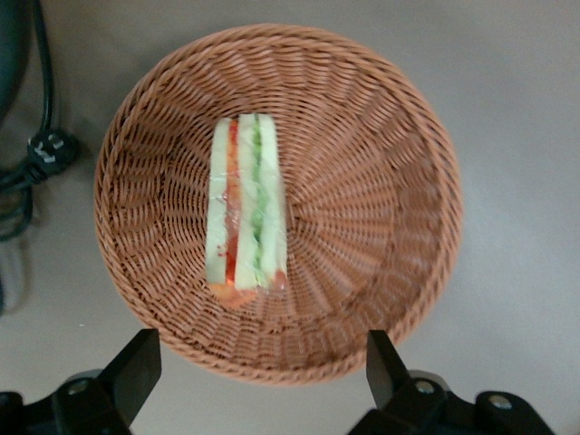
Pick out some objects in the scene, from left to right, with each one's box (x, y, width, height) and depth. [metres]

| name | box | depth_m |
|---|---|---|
| brown wicker basket | [95, 24, 367, 360] | 0.304 |
| wrapped sandwich | [206, 114, 81, 194] | 0.222 |

